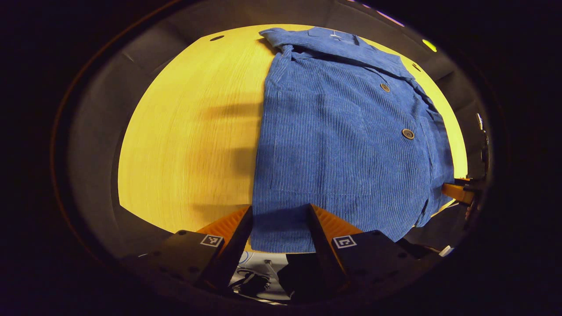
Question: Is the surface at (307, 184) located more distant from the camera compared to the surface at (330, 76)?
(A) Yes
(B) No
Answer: B

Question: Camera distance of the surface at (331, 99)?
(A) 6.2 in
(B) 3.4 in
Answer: A

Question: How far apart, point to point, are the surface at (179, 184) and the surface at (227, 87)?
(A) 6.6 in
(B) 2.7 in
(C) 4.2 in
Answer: A

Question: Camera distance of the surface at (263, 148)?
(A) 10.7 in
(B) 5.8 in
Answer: B

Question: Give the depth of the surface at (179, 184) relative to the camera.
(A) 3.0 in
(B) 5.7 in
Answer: B

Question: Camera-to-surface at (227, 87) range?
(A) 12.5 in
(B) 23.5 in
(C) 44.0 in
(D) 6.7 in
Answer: D

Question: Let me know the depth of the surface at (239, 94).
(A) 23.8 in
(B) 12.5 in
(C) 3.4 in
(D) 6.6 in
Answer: D

